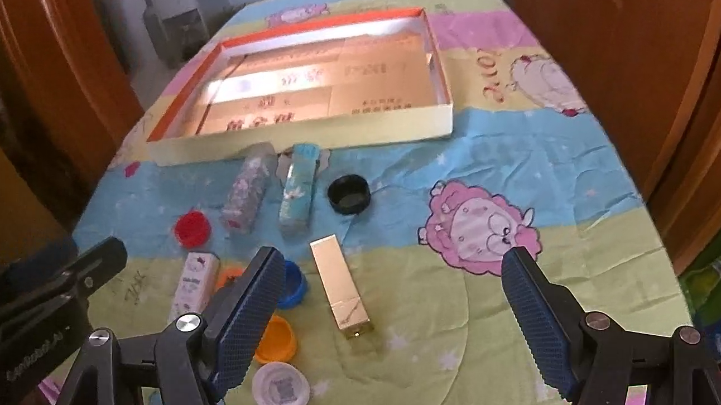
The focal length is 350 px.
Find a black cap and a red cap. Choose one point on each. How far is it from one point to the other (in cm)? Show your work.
Black cap: pixel (347, 194), depth ≈ 24.9 cm
Red cap: pixel (193, 229), depth ≈ 23.2 cm
Offset across the image ≈ 12.7 cm
Depth offset = 24.9 - 23.2 = 1.7 cm
Distance = √(offset across the image² + depth offset²) = √(12.7² + 1.7²) = 12.8 cm
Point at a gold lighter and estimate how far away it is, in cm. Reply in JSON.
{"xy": [345, 299], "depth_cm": 17.7}
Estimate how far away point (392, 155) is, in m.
0.28
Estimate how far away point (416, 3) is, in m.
0.54
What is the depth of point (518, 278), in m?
0.10
